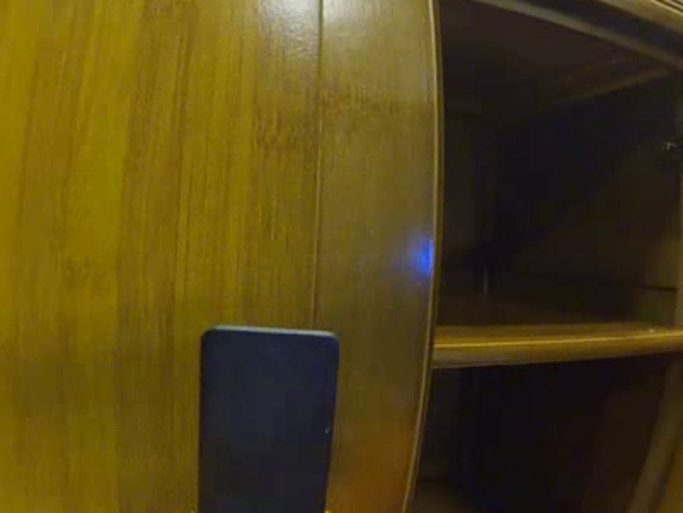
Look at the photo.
**Question:** how far is the point at (476, 208) from the point at (617, 501) in real life
I need it in m.
**Answer:** Roughly 0.386 m.

**Question:** How far off is the point at (142, 58) from whoever took this picture? I need it in m.
**Answer:** Roughly 0.168 m.

**Question:** How far into the scene is the point at (523, 280), counting from the camera? I need it in m.
**Answer:** Roughly 0.553 m.

